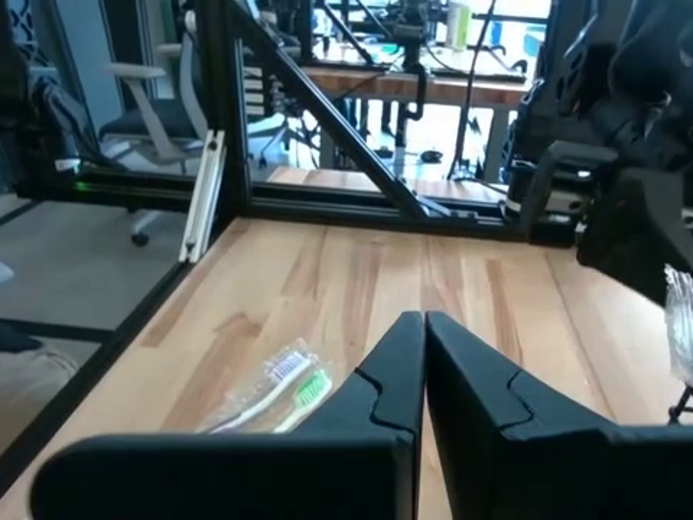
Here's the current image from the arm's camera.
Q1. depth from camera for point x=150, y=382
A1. 13.8 inches

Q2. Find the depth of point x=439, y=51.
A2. 63.4 inches

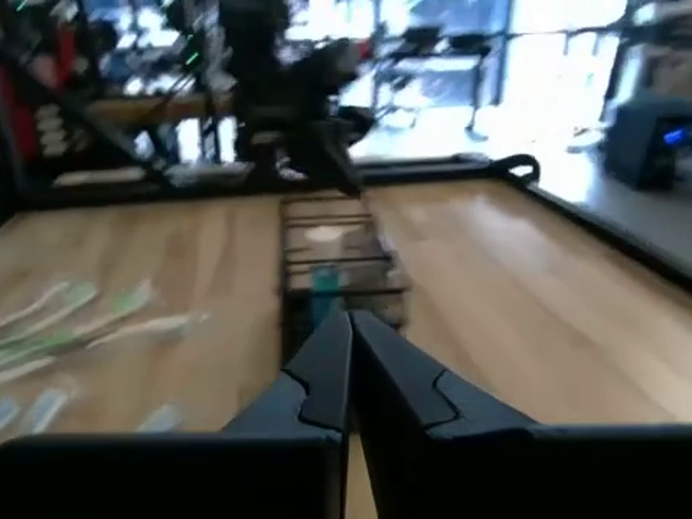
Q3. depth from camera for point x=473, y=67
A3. 164.5 inches

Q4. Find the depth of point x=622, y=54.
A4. 142.5 inches

